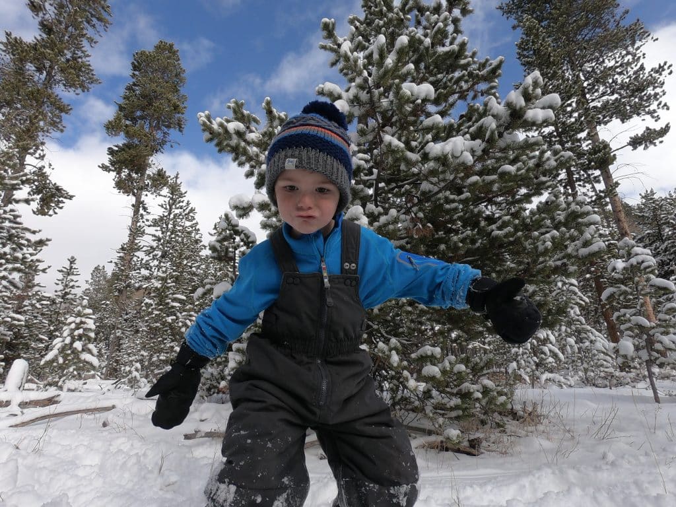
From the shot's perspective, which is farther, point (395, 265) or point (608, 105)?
point (608, 105)

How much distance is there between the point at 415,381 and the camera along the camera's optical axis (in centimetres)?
293

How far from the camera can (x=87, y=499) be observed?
2016mm

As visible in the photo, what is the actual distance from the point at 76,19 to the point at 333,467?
1872cm

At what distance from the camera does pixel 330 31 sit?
3.89 m

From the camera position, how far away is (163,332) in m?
12.9

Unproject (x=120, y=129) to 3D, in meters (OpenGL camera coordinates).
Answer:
(-9.74, 5.57, -14.89)

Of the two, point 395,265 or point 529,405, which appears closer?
point 395,265

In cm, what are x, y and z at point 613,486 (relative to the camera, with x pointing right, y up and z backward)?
(164, -138, -198)

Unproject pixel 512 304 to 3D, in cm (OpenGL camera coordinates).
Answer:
(76, -22, -144)

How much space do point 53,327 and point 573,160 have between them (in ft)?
66.6

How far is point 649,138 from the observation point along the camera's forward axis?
10656mm

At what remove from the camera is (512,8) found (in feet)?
40.5

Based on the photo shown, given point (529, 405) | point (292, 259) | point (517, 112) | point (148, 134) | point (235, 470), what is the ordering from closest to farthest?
1. point (235, 470)
2. point (292, 259)
3. point (517, 112)
4. point (529, 405)
5. point (148, 134)

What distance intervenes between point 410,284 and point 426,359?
1424mm

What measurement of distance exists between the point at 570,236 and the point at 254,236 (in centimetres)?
311

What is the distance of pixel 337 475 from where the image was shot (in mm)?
1547

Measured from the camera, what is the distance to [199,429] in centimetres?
361

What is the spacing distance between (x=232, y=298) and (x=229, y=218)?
5.34 ft

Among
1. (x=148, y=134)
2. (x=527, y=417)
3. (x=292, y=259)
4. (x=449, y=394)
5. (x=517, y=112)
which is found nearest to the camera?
(x=292, y=259)

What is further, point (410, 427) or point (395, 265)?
point (410, 427)

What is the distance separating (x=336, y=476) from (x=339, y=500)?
0.29 ft

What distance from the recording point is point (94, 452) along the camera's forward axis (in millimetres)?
2781
